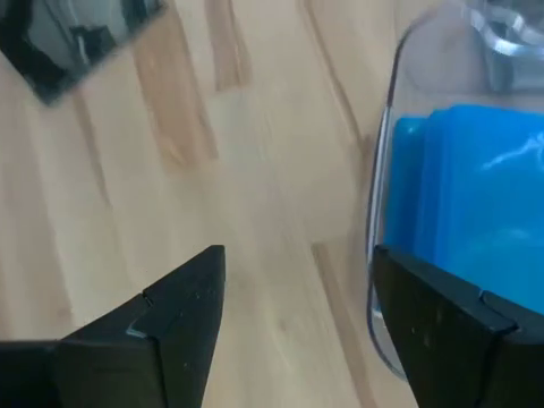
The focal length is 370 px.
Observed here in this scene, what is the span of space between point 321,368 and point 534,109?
244 mm

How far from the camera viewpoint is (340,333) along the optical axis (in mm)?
252

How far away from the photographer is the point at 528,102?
0.886 feet

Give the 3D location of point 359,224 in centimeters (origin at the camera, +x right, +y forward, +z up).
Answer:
(6.3, 26.2, -1.5)

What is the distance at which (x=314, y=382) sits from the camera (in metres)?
0.248

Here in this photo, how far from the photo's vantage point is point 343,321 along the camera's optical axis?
254 millimetres

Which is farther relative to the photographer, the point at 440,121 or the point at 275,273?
the point at 275,273

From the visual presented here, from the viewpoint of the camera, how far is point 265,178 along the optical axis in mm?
269

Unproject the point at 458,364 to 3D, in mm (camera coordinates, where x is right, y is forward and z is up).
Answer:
(34, 67, -29)

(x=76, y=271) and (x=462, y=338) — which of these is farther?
(x=76, y=271)

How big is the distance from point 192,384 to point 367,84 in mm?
254

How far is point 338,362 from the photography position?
0.819ft

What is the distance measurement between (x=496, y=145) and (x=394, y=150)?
69mm

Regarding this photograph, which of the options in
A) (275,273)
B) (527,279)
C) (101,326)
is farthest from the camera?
(275,273)

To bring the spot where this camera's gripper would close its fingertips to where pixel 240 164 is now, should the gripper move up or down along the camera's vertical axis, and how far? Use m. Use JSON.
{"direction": "up", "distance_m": 0.048}

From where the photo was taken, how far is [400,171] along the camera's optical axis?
25.4cm

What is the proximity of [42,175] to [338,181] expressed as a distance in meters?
0.222

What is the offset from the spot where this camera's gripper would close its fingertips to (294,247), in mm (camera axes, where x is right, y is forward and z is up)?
(5, 153, -12)

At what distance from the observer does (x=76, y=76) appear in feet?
0.939

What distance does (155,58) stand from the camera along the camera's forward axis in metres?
0.286

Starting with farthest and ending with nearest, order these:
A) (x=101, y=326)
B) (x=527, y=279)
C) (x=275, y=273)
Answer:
(x=275, y=273), (x=527, y=279), (x=101, y=326)

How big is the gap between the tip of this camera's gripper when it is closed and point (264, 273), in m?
0.154

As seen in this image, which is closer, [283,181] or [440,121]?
[440,121]

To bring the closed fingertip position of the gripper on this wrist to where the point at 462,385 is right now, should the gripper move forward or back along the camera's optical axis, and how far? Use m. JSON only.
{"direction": "back", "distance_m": 0.044}

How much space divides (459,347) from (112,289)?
248 mm

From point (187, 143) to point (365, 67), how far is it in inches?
5.76

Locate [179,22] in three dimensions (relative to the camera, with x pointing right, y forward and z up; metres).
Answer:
(-0.073, 0.290, 0.144)
